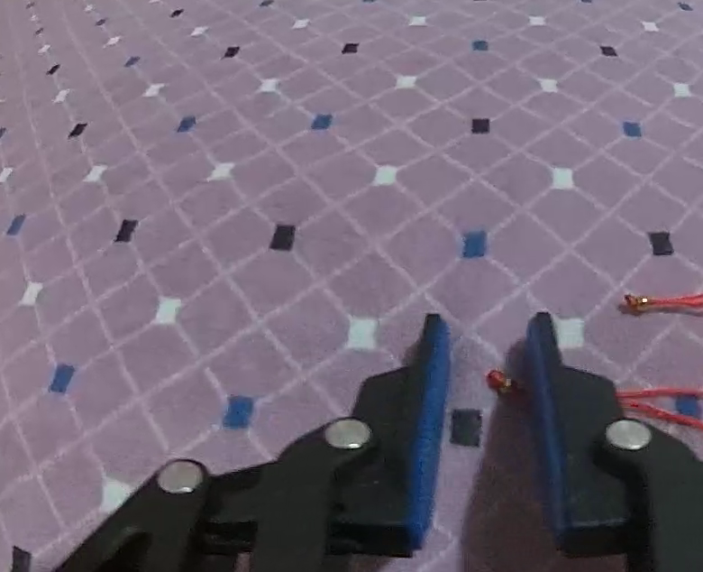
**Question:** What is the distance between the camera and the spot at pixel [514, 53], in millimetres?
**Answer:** Estimated at 200 mm.

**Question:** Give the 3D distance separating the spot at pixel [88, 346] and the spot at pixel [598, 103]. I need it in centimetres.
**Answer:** My estimate is 18.3 cm.

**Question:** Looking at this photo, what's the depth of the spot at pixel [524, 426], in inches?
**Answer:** About 4.5 in.

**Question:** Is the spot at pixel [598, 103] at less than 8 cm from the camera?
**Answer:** no

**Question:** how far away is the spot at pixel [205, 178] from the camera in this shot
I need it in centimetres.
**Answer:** About 17.4 cm from the camera.

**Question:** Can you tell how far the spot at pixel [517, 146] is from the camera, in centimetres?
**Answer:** It's about 16.6 cm away.

